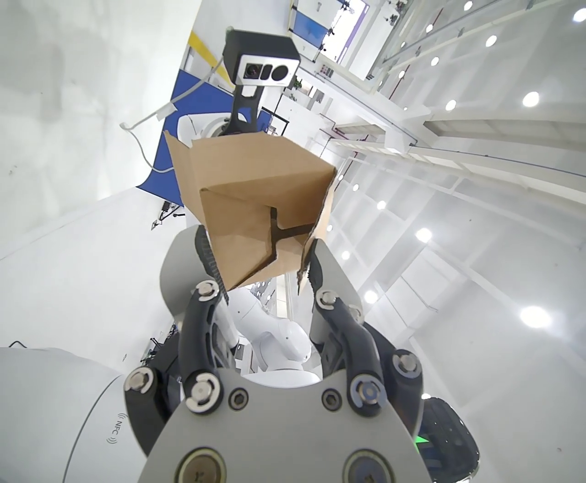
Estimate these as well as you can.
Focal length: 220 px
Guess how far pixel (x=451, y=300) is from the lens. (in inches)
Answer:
169.3 in.
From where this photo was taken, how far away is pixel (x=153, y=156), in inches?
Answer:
21.1 in.
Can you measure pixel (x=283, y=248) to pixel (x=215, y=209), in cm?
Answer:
5.5 cm.
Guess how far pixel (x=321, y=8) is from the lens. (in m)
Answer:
3.939 m.
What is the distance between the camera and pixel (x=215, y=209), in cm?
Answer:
12.4 cm.
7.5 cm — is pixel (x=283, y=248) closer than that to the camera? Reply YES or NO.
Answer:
NO.
